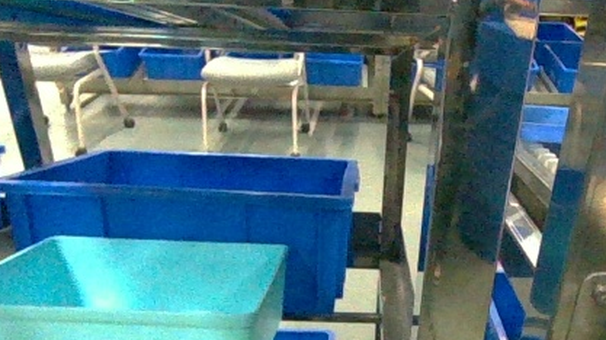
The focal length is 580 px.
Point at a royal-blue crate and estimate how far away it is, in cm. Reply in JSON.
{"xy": [53, 205], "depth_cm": 79.8}
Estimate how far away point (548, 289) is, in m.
0.357
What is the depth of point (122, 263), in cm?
77.2
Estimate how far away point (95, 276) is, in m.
0.782
